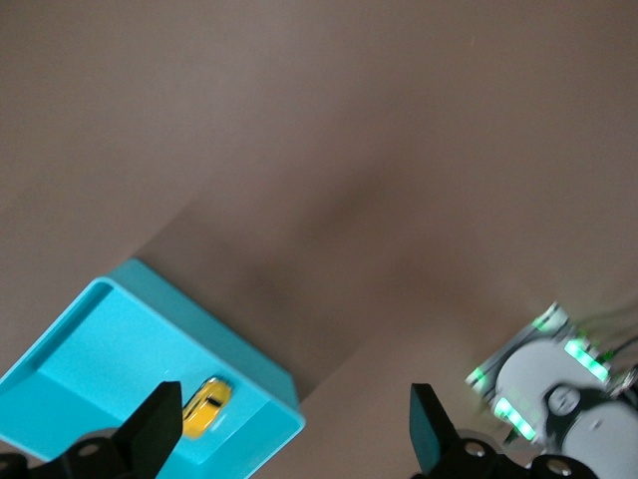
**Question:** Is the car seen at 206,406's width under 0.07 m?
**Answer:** Yes

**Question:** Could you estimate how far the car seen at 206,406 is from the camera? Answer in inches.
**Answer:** Approx. 21.6 in

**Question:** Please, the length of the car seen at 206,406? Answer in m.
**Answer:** Approx. 0.099 m

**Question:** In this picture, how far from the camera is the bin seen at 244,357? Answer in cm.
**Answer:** Approx. 52.6 cm

